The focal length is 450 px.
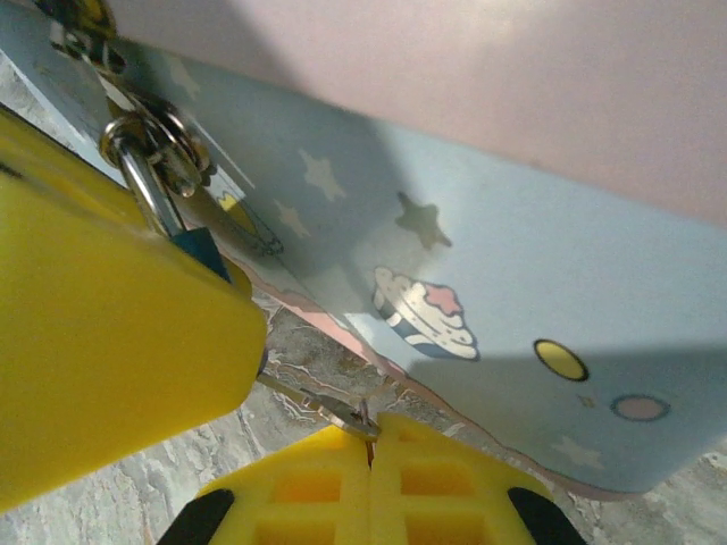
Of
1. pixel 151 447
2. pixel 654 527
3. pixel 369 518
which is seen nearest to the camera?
pixel 369 518

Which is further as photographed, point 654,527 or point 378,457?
point 654,527

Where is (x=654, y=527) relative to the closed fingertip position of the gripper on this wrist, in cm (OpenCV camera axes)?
(6.7, 2.4, 1.0)

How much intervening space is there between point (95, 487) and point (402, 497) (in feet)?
0.550

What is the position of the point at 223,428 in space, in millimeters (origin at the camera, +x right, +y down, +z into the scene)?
(-51, 56, 158)

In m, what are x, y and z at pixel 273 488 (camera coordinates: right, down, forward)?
(-0.014, 0.033, 0.068)

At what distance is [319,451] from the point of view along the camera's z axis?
0.250 ft

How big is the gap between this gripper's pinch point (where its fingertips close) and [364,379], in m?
0.049

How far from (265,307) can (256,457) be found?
5.2 cm

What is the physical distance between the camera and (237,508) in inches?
2.38

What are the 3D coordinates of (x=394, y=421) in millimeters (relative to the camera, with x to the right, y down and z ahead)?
(6, 30, 88)

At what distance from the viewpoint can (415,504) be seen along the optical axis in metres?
0.060

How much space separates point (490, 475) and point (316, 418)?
0.087m

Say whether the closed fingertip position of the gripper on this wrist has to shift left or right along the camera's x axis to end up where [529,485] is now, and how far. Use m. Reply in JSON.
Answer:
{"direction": "right", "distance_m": 0.023}

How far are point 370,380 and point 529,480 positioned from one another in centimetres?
8.0

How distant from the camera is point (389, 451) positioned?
7.5 centimetres

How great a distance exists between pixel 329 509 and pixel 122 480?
0.150 meters

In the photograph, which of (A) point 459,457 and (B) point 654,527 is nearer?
(A) point 459,457

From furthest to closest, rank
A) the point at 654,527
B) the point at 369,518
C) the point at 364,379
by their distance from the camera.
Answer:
the point at 364,379 → the point at 654,527 → the point at 369,518

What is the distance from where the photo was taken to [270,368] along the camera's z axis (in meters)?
0.155

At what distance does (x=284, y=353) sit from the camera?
15.7 cm

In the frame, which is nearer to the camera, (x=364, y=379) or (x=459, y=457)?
(x=459, y=457)

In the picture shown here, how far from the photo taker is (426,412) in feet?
0.431

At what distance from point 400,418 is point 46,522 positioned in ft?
0.590

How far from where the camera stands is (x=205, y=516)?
0.193 feet

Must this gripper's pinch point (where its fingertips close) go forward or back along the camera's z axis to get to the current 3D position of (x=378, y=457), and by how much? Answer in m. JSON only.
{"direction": "back", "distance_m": 0.020}

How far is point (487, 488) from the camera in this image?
6.3cm
